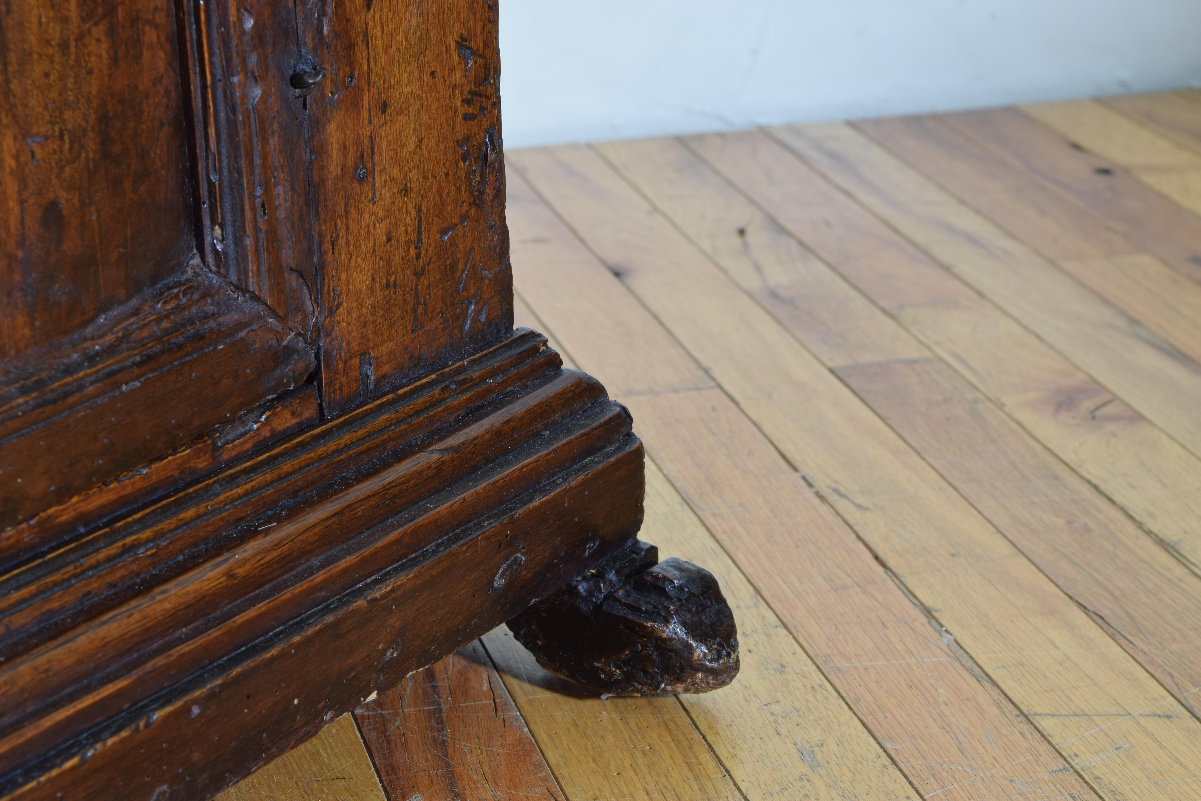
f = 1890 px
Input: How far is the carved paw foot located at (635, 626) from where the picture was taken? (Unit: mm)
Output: 858 millimetres
